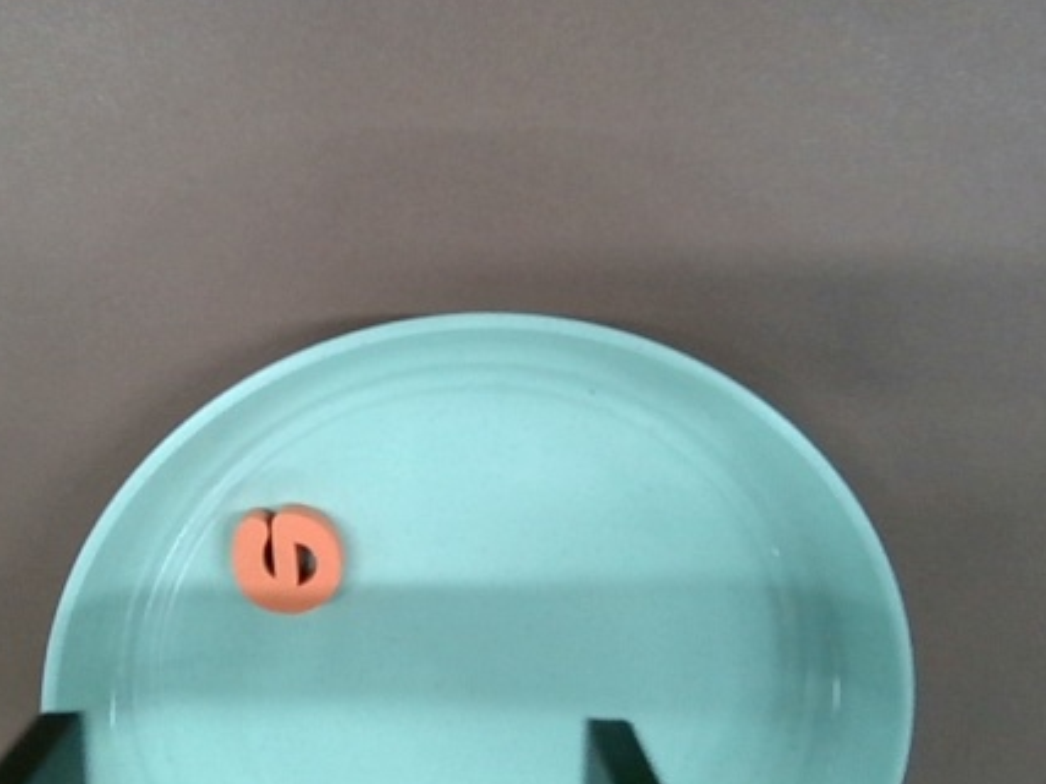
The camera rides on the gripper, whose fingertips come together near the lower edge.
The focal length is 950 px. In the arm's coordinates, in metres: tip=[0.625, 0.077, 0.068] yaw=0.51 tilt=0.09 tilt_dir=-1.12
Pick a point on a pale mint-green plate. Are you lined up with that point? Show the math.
Pale mint-green plate: pixel (591, 532)
Spot straight below the gripper: (359, 594)
Offset right in the picture ≈ 0.056 m
Offset up in the picture ≈ 0.016 m
Picture right, in the arm's axes = (cos(yaw), sin(yaw)) = (cos(0.51), sin(0.51)) = (0.873, 0.488)
Picture up, in the arm's axes = (-sin(yaw), cos(yaw)) = (-0.488, 0.873)
Move = offset right × picture right + offset up × picture up = 0.056 × (0.873, 0.488) + 0.016 × (-0.488, 0.873) = (0.041, 0.041) m
New position = tip + move = (0.625, 0.077) + (0.041, 0.041) = (0.666, 0.118) m
Length of the move = √(0.041² + 0.041²) = 0.058 m
Lined up (within 0.02 m)? 0.058 ≥ 0.02, so no
